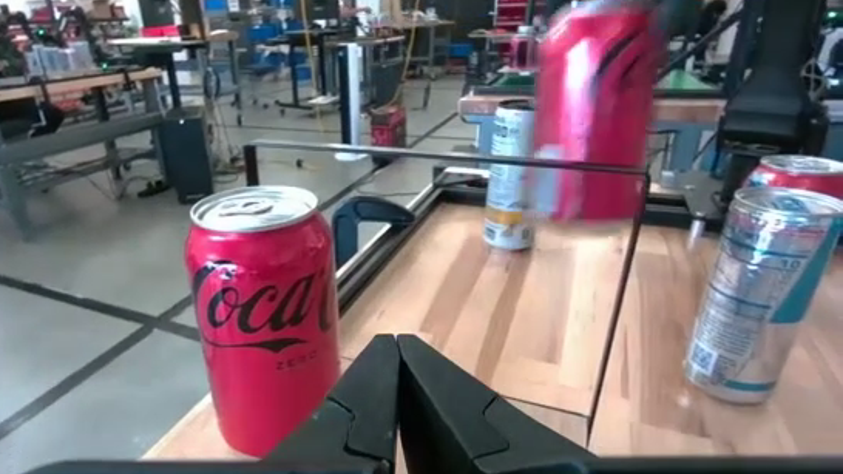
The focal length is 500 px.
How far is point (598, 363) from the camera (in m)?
0.377
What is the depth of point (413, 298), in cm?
47.5
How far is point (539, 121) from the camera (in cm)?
30.0
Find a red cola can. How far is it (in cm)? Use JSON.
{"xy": [601, 53], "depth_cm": 25.9}
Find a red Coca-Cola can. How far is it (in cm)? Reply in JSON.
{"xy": [258, 249], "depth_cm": 19.5}
